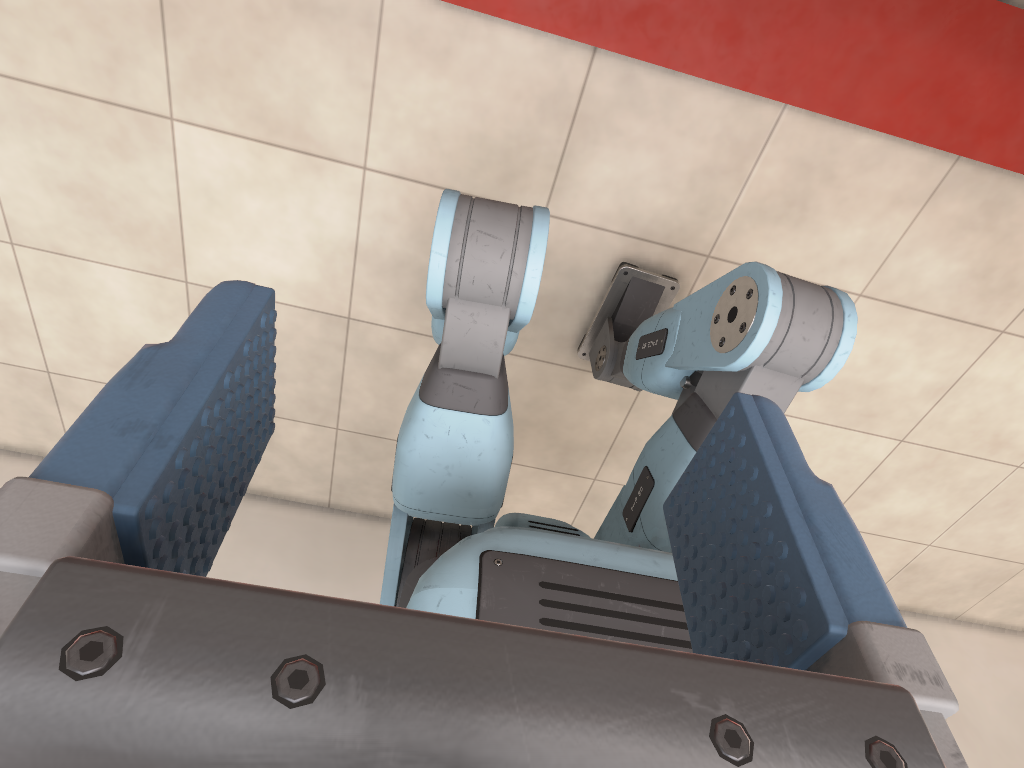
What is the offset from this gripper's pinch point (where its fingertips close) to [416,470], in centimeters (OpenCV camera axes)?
(-10.4, 9.2, 56.8)

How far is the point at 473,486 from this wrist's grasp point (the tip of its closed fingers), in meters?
0.59

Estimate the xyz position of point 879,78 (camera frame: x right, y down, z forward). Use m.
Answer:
(0.562, -0.467, 0.947)

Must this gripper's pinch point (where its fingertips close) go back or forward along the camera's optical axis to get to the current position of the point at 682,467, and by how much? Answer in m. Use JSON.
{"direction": "forward", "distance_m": 0.618}

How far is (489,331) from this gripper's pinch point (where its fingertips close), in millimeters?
546

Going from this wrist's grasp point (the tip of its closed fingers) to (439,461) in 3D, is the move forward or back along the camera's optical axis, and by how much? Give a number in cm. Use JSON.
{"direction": "forward", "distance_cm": 56.5}

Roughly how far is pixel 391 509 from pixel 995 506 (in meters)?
1.56

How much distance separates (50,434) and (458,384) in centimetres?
133.7

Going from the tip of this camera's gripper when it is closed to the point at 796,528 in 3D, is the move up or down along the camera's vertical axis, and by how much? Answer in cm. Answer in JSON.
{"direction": "down", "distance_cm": 1.7}

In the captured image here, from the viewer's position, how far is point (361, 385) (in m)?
1.38

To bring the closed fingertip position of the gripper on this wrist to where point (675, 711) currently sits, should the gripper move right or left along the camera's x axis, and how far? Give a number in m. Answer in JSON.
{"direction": "right", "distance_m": 0.020}

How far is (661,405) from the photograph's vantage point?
139.2cm

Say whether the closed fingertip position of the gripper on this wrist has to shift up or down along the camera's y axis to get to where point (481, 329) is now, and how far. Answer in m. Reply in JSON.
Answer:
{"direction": "up", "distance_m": 0.065}

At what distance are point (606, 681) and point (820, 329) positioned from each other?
0.70 metres

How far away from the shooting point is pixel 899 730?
6.8 centimetres

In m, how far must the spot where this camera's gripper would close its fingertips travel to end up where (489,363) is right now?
0.56

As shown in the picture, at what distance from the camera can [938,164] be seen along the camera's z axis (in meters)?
1.04

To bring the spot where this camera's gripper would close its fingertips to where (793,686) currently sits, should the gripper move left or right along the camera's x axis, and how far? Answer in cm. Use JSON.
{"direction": "right", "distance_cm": 3.5}

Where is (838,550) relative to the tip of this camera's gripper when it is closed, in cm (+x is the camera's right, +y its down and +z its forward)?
(5.4, 2.0, -3.5)

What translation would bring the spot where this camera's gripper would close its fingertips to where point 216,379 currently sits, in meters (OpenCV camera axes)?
(-0.040, -0.006, -0.039)
